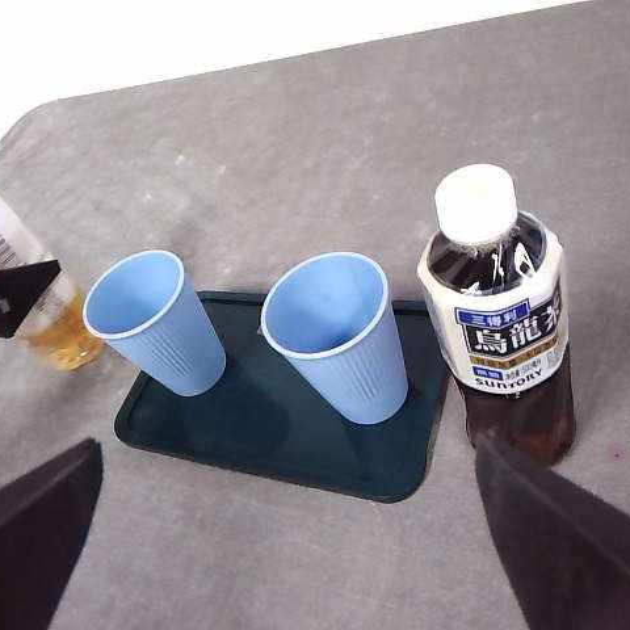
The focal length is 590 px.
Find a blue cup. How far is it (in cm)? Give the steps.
Position in the image: (142, 307)
Edge pixels: (104, 273), (225, 360)
Size in the image = sqrt((225 - 104)**2 + (360 - 273)**2) = 149 px
Physical size ~ 11.9 cm
Distance from the camera = focal length * physical size / size in the image = 590 * 11.9 / 149 = 47.1 cm
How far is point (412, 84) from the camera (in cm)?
65.8
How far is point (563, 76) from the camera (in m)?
0.574
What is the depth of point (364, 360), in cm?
35.1
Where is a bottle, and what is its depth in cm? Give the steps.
Position in the image: (492, 274)
Edge pixels: (432, 320), (566, 311)
Size in the image = sqrt((566 - 432)**2 + (320 - 311)**2) = 134 px
Physical size ~ 5.8 cm
Distance from the camera = focal length * physical size / size in the image = 590 * 5.8 / 134 = 25.5 cm
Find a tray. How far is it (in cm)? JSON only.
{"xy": [261, 423], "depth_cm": 45.1}
